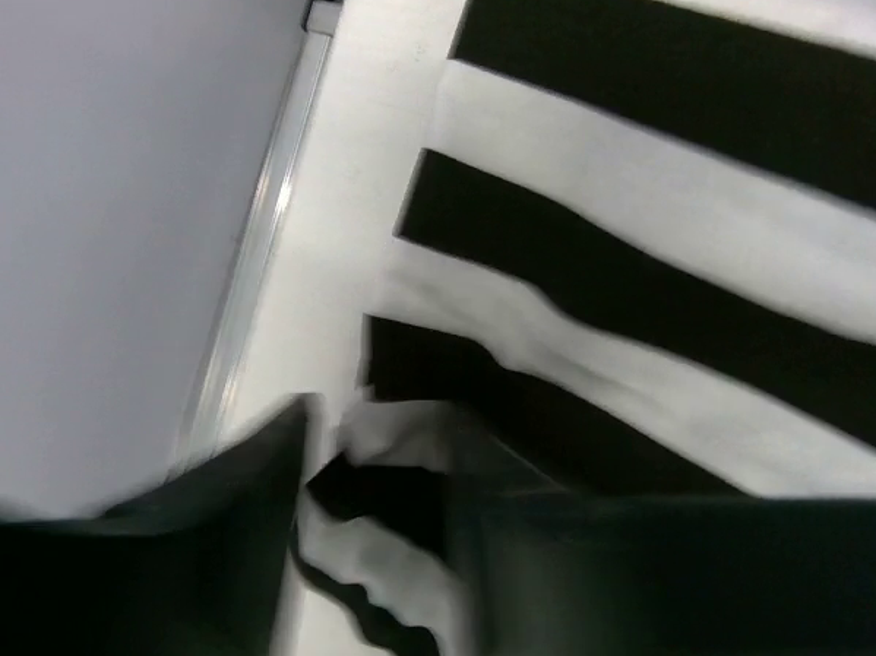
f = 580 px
does the striped cloth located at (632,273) fall within 5 cm of gripper tips
no
